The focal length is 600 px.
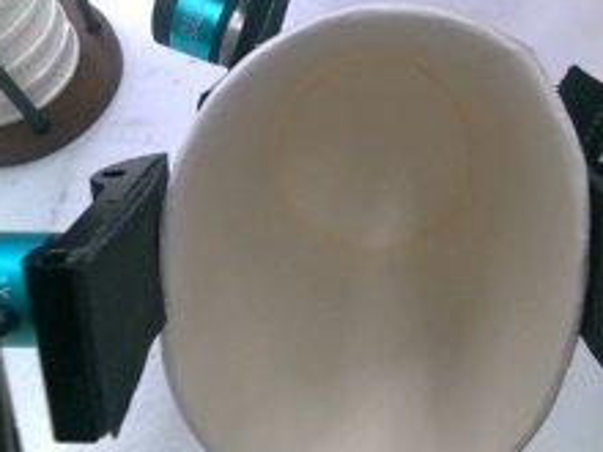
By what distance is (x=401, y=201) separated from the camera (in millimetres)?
144

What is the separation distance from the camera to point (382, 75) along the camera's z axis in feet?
0.420

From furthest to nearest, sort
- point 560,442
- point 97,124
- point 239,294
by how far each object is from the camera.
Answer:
point 97,124 → point 560,442 → point 239,294

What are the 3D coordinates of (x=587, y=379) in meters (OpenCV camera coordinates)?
(0.106, 0.057, 0.222)

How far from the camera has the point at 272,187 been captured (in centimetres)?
13.9

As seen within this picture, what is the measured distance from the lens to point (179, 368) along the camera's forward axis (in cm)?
9.5

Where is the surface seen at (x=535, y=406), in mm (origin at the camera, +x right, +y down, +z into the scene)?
(35, 27, 90)

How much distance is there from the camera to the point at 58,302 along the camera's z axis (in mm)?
72

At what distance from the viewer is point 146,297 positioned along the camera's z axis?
0.088 m

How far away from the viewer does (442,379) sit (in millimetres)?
108

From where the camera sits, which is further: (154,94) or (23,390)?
(154,94)

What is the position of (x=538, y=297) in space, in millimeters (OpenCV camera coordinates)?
(38, 11, 94)

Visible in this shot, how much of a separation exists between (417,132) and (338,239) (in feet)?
0.108

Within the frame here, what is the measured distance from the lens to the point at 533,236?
97 mm

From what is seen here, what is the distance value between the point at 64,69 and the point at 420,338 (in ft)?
0.782

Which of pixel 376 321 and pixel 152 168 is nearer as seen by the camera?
pixel 152 168

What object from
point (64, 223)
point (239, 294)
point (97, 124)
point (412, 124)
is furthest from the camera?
point (97, 124)

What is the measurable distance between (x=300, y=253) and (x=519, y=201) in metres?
0.054

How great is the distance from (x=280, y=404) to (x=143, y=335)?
0.098 ft

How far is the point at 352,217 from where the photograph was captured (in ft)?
0.485

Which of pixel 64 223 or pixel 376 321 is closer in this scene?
pixel 376 321

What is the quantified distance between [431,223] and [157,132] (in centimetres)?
18.2

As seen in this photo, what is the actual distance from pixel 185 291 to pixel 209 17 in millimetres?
55
